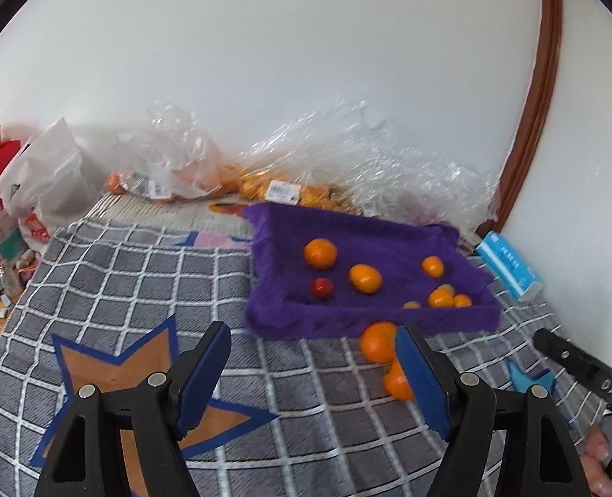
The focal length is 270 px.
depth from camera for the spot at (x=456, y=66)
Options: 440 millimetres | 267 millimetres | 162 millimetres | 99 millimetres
440 millimetres
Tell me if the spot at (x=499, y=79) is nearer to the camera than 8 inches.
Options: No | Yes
No
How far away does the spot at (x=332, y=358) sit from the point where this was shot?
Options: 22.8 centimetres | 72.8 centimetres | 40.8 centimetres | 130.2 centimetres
22.8 centimetres
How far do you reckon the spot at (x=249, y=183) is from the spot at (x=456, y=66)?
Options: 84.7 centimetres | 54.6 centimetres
54.6 centimetres
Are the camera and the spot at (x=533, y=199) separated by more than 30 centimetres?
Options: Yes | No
Yes
